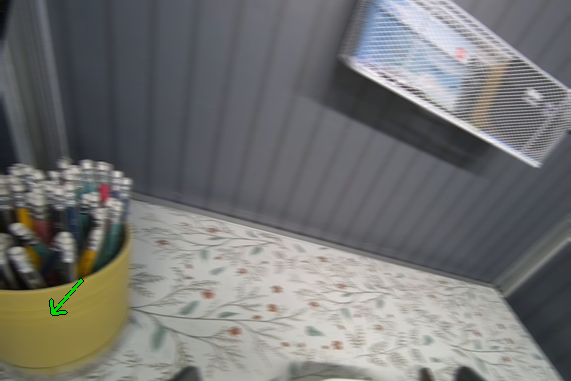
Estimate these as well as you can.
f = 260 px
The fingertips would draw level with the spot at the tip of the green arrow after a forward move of 10.0 cm.
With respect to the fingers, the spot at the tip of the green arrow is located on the left.
